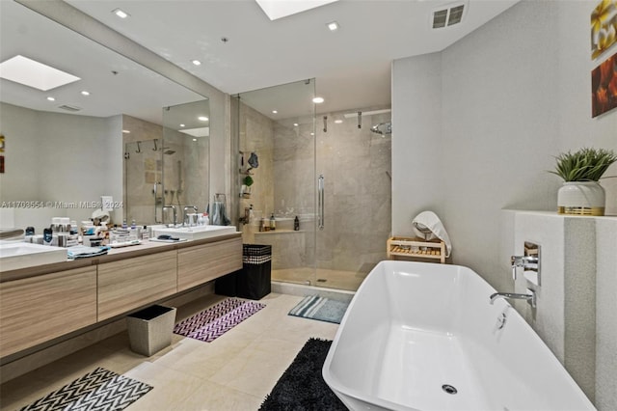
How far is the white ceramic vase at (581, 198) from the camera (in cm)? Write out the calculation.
Edges: (556, 198), (605, 198)
Actual size ≈ 22.7 cm
Size in the image = 605 − 556 = 49 px
Focal length ≈ 260 px
Distance = focal length × actual size ÷ size in the image = 260 × 22.7 ÷ 49 = 120.4 cm
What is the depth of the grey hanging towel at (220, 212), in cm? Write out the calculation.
Edges: (209, 219), (230, 219)
Actual size ≈ 26.9 cm
Size in the image = 230 − 209 = 21 px
Distance = focal length × actual size ÷ size in the image = 260 × 26.9 ÷ 21 = 333.0 cm
